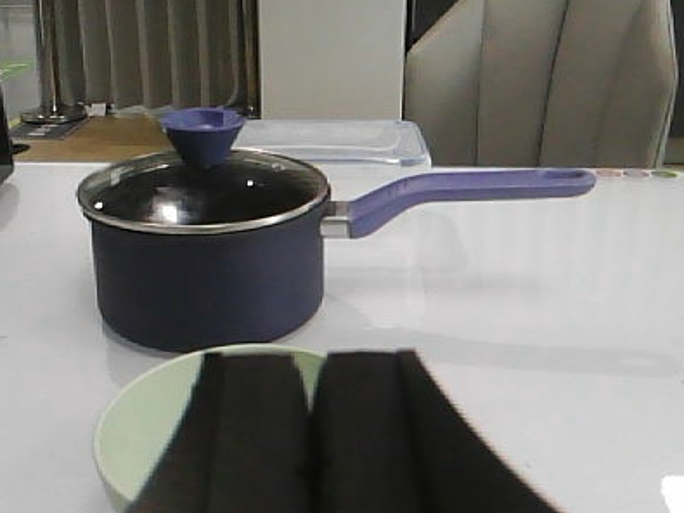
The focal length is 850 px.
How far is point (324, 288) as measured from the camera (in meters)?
0.649

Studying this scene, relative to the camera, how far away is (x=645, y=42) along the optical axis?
1425 mm

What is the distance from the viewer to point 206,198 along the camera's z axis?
1.913ft

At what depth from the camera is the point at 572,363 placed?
558 millimetres

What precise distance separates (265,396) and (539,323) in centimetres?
52.3

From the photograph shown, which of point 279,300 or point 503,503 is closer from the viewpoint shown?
point 503,503

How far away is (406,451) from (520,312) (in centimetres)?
53.6

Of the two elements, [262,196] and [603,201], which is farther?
[603,201]

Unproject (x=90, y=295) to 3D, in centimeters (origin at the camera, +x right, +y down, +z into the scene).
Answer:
(-18.7, 2.9, 63.3)

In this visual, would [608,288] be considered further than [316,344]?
Yes

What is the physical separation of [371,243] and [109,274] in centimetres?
25.5

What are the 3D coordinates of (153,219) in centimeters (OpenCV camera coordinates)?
(-12.8, -2.5, 57.4)

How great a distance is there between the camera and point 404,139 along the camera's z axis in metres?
0.737

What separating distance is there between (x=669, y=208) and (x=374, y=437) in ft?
2.563

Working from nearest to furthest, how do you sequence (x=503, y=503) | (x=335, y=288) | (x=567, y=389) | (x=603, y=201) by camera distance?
(x=503, y=503) → (x=567, y=389) → (x=335, y=288) → (x=603, y=201)

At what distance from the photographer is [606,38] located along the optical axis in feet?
4.907

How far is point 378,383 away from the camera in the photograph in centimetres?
11.1

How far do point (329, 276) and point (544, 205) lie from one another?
0.263 m

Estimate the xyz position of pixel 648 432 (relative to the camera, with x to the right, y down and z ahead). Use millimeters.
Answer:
(167, 95, 490)

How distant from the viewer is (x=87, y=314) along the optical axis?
60.4cm

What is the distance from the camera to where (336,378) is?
111 millimetres

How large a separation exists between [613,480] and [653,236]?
0.355 meters

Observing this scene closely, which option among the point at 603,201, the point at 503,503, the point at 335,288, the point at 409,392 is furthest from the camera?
the point at 603,201
